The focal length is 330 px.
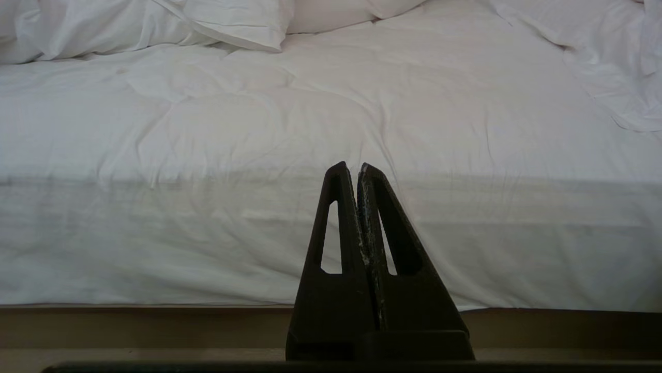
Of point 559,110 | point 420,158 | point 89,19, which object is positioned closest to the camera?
point 420,158

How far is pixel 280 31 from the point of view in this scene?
62.7 cm

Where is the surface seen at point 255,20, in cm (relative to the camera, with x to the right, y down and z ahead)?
(-14.0, -30.7, 61.2)

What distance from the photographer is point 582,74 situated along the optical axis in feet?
1.727

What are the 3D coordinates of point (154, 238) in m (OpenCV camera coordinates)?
(-0.228, 0.064, 0.430)

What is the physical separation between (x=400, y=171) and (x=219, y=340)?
2.039 ft

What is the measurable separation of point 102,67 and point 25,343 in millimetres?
656

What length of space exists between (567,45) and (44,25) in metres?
0.934

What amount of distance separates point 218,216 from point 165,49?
42.8 centimetres

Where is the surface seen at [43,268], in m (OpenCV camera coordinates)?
(-0.412, 0.115, 0.476)

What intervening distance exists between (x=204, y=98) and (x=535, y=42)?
2.150ft

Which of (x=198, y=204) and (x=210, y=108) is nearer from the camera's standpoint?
(x=198, y=204)

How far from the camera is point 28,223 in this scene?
435mm

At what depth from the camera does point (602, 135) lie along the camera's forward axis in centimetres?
42.2

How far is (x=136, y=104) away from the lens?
0.471 metres

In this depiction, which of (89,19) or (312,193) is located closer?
(312,193)

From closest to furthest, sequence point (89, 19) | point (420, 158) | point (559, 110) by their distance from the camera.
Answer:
point (420, 158) < point (559, 110) < point (89, 19)

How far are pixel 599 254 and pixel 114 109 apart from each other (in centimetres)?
67.7

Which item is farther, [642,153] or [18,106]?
[18,106]

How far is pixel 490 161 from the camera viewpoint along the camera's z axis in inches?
15.42

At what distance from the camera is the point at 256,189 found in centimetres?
40.0

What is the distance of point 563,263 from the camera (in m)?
0.437

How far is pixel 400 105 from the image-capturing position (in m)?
0.457
